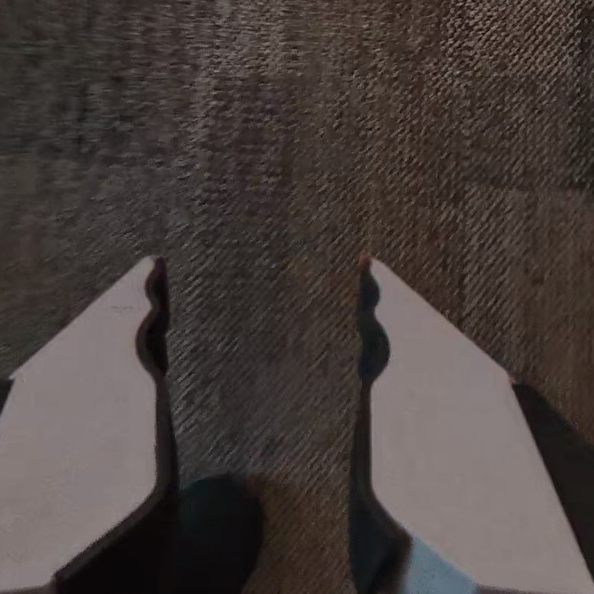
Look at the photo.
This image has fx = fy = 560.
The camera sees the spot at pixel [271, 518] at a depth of 51 cm.
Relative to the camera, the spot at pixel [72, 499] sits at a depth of 7 cm.
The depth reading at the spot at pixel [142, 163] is 54 cm.
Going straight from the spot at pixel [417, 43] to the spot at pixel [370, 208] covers 18 cm.
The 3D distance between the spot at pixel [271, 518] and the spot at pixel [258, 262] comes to 24 cm.
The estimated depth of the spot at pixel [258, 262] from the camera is 53 cm.
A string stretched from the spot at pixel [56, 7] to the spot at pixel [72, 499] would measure 61 cm.
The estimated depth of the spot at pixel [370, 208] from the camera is 55 cm.
